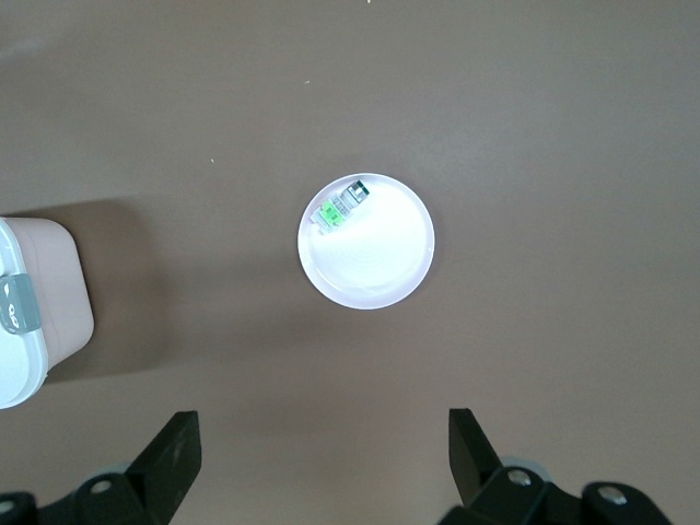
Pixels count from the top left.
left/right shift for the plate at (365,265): right 33mm
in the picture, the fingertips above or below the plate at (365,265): below
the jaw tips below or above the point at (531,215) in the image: below
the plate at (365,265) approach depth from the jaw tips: 428mm
